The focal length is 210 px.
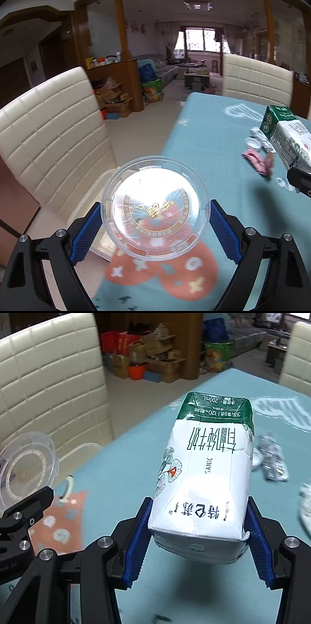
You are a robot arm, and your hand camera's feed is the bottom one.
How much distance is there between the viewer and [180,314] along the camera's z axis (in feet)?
5.786

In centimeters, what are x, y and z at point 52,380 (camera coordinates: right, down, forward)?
(-30.6, -23.8, 50.3)

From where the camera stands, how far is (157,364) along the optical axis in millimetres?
2127

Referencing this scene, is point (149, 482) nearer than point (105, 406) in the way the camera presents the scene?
Yes

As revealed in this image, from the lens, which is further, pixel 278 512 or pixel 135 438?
pixel 135 438

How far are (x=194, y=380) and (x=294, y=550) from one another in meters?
2.449

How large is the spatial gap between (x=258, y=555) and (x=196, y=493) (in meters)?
0.041

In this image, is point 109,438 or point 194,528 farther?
point 109,438

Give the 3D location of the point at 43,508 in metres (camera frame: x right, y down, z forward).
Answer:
(-0.095, 0.033, 0.153)

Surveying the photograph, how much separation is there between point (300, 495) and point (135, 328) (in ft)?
8.267

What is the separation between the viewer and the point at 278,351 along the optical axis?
235.0 centimetres

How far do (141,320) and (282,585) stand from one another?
2755 mm

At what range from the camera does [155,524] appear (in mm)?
94

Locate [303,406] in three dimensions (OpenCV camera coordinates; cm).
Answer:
(34.5, -14.7, 38.6)

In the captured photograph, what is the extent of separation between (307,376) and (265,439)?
0.433 m

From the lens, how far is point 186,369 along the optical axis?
85.53 inches

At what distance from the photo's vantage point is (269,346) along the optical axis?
2410mm

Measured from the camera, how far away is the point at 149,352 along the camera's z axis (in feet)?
6.815

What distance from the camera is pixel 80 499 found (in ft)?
0.847

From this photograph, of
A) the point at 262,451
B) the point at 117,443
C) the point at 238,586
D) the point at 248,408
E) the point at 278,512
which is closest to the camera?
the point at 248,408

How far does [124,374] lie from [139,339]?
48.5 cm

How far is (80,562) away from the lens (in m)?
0.070

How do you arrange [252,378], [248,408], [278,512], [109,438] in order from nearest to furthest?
[248,408] < [278,512] < [252,378] < [109,438]
